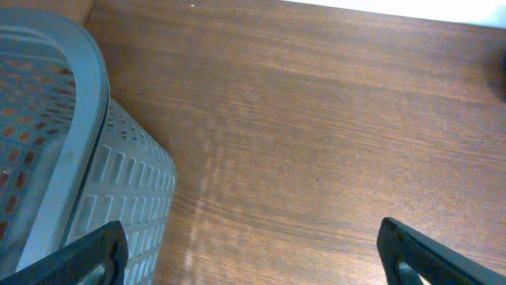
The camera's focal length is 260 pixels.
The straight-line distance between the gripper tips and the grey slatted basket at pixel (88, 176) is 11.7cm.
